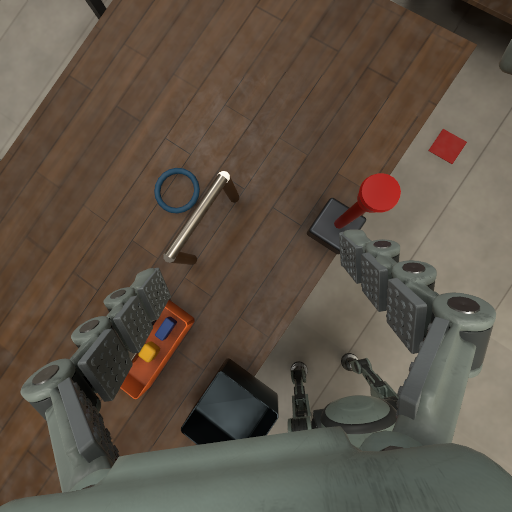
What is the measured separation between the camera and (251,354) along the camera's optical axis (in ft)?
2.044

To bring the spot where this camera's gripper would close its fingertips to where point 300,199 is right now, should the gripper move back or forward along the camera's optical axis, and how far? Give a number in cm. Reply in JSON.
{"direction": "forward", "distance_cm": 49.0}

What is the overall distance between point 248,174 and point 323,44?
0.409 metres

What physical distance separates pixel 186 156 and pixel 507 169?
1.724 meters

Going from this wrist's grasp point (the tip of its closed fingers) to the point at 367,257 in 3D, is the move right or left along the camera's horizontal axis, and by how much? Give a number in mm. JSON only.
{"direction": "right", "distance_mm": 54}

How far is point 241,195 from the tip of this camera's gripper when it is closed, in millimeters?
532

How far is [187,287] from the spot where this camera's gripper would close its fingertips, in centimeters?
53.4

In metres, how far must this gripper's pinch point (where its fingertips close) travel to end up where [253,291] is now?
0.491

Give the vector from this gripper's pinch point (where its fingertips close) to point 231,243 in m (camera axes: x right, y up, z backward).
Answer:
(-0.061, 0.041, -0.497)

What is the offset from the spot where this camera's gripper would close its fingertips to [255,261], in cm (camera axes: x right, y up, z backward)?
(0.2, -0.7, -48.9)

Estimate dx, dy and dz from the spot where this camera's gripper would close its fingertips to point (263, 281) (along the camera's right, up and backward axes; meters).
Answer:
(0.023, -0.058, -0.483)

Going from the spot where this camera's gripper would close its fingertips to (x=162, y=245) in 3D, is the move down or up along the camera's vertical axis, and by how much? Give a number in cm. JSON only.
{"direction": "up", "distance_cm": 3.6}

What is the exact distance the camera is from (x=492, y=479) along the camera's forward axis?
30 mm

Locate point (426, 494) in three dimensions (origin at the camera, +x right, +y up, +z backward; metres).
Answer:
(0.021, -0.030, -0.030)

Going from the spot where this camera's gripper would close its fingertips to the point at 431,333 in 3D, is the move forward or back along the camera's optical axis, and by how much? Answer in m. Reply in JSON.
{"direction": "back", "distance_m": 0.081}

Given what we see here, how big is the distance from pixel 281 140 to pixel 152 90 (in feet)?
1.305

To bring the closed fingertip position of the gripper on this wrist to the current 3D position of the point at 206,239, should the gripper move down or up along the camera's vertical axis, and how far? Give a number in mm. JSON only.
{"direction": "up", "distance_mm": 51}

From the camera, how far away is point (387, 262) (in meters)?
0.104

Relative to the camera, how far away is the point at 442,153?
1371 millimetres

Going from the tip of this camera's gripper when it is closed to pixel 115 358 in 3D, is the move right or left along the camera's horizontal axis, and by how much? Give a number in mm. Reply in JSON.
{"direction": "left", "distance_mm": 54}
